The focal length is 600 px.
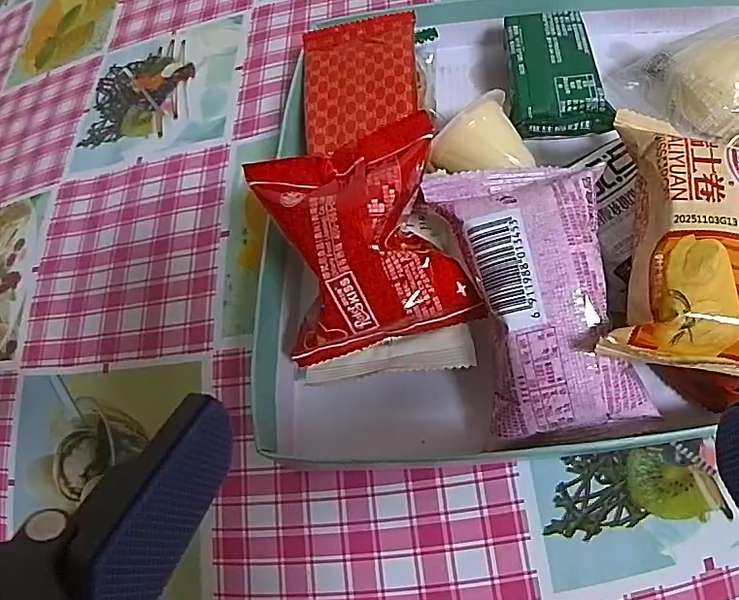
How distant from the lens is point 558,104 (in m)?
0.247

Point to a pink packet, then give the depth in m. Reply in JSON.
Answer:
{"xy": [542, 290], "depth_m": 0.188}

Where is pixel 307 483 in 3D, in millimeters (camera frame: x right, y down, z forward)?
(-26, 73, 231)

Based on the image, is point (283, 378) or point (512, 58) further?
point (512, 58)

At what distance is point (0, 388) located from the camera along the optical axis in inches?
11.32

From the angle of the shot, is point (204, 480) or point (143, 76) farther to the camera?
point (143, 76)

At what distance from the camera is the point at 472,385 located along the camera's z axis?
0.752 ft

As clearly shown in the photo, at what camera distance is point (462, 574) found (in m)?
0.201

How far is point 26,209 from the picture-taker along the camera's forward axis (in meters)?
0.343

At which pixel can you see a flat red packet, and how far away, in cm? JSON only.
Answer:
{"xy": [359, 82], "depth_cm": 27.0}

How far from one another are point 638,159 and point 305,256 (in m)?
0.124

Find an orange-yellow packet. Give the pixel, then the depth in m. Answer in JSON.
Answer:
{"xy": [702, 261], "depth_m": 0.160}

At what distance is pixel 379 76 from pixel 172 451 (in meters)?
0.223

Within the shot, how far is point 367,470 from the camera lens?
0.747ft

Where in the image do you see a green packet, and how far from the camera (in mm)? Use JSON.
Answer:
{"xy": [554, 77], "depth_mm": 253}

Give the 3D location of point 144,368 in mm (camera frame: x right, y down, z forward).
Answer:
(-108, 34, 272)

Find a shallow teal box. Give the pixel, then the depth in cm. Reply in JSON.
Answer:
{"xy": [267, 319], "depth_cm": 23.8}

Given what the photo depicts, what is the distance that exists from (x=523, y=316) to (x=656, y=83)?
141 mm

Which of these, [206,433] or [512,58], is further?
[512,58]

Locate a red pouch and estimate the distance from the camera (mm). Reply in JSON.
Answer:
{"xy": [367, 242], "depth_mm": 193}

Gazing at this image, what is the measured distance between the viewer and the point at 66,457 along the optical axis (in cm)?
26.0

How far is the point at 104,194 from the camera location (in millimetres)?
330

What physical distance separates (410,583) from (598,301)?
0.402 feet
